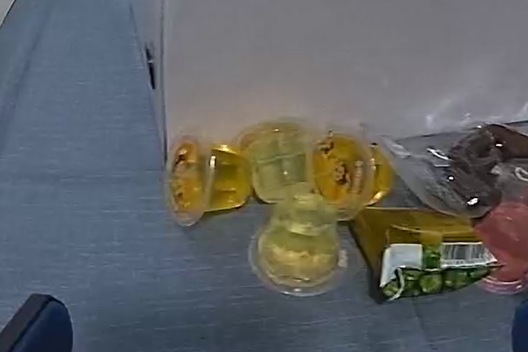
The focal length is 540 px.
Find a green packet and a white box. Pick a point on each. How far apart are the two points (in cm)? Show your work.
Green packet: at (414, 249), depth ~ 23.1 cm
White box: at (400, 4), depth ~ 25.5 cm
Difference in the image plane ~ 11.5 cm
Depth difference = 25.5 - 23.1 = 2.4 cm
Straight-line distance = sqrt(difference in the image plane**2 + depth difference**2) = sqrt(11.5**2 + 2.4**2) = 11.7 cm
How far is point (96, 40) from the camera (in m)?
0.372
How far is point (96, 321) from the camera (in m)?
0.208
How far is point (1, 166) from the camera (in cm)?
26.6
